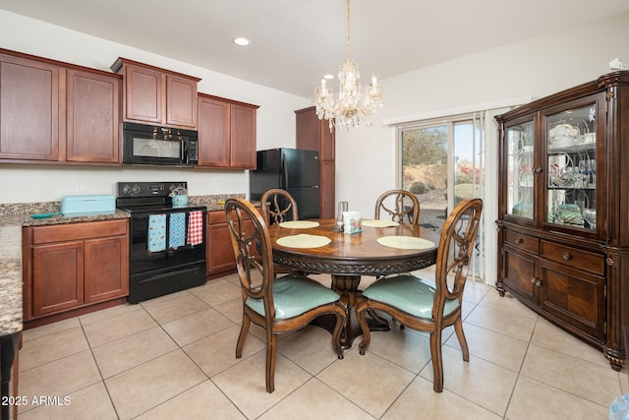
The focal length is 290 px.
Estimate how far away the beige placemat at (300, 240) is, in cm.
191.5
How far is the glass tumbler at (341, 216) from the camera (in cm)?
233.0
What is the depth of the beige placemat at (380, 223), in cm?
261.7
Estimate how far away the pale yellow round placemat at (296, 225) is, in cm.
258.8
